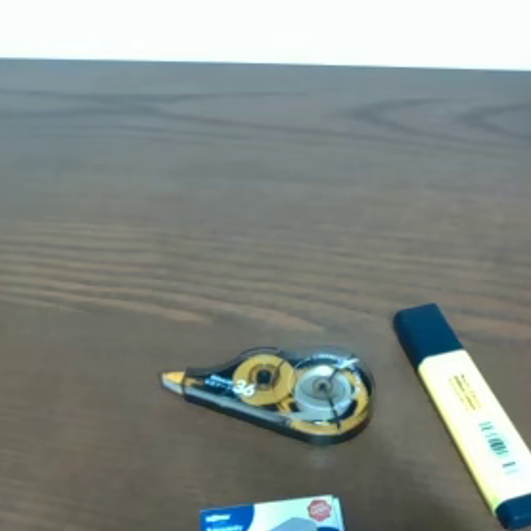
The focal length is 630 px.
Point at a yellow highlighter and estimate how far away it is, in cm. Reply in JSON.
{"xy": [514, 487], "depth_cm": 23.9}
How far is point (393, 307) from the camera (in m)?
0.335
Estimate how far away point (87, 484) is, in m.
0.261
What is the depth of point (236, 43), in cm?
57.6
